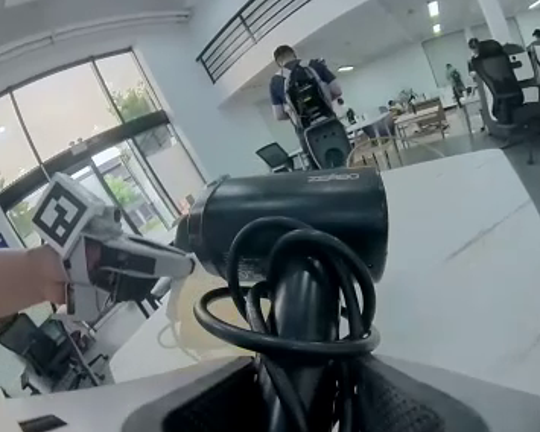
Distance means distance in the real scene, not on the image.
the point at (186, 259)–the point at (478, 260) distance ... 0.34 metres
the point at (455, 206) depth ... 0.29 metres
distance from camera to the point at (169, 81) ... 4.62 metres
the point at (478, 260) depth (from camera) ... 0.19 metres
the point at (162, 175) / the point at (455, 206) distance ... 5.11 metres
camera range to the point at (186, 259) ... 0.27 metres
